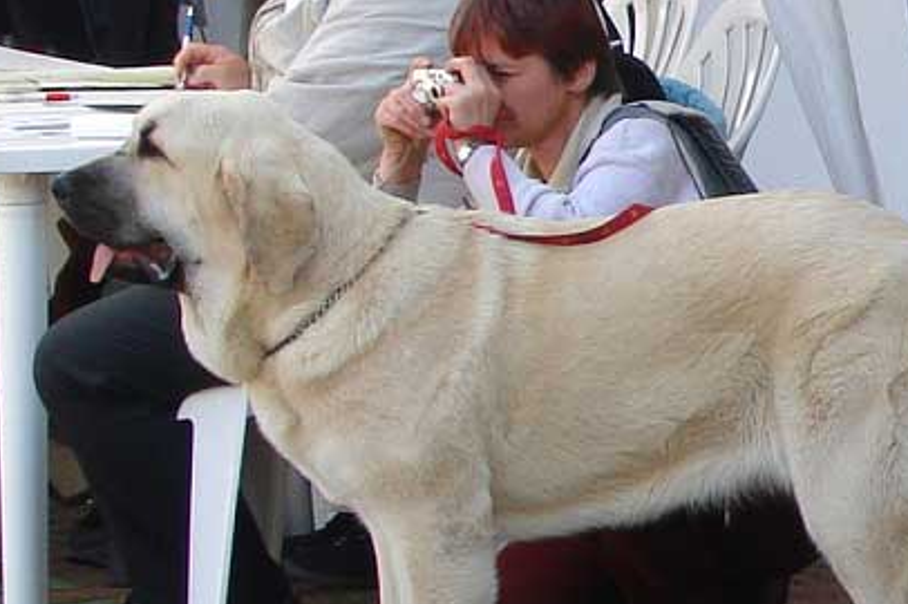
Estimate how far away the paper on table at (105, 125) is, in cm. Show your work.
Edges: (69, 125), (132, 126)
True span ≈ 13.5 cm
Apparent span = √((132 - 69)² + (126 - 125)²) = 63 px
Focal length ≈ 3880 px
Distance = focal length · true span / apparent span = 3880 · 13.5 / 63 = 831.4 cm
